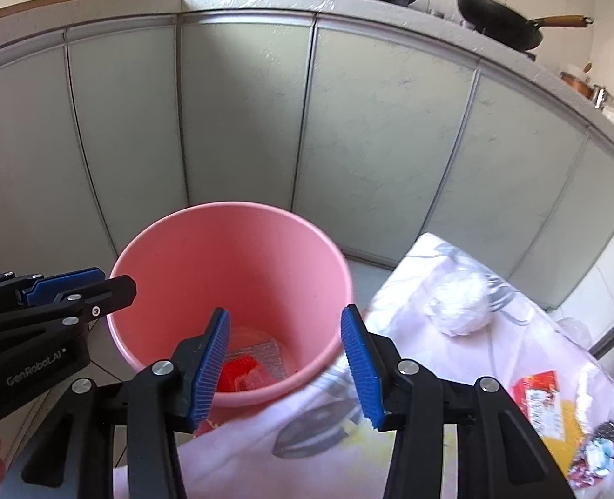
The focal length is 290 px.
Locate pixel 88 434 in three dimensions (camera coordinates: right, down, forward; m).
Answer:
(-0.052, 0.047, 0.043)

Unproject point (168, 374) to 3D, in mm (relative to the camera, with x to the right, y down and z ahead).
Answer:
(-39, 37, 70)

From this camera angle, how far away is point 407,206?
765 mm

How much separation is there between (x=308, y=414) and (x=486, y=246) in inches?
32.88

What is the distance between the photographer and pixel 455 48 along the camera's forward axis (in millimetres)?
460

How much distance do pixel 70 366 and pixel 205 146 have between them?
0.829 m

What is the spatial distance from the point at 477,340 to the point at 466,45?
59.8 centimetres

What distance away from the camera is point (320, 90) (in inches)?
24.16

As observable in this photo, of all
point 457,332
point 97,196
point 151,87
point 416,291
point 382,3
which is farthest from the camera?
point 151,87

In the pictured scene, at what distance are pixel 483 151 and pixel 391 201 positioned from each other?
297 millimetres

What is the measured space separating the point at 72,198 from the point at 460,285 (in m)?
0.666

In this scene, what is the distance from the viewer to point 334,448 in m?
0.159

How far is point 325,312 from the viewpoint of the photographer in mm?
296

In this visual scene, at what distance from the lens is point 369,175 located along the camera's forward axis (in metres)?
0.734

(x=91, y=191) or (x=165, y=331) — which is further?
(x=91, y=191)

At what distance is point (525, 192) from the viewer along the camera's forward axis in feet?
2.051

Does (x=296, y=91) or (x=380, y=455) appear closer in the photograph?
(x=380, y=455)

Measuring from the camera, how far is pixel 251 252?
1.151 ft

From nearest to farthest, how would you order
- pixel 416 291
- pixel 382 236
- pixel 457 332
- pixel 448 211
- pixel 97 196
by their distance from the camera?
pixel 457 332, pixel 416 291, pixel 97 196, pixel 448 211, pixel 382 236

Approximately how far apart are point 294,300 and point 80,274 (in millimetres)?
267

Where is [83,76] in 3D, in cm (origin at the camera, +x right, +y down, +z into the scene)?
(-42.6, -33.6, 34.8)

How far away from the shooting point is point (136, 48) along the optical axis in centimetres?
44.7

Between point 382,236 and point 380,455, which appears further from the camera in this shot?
point 382,236
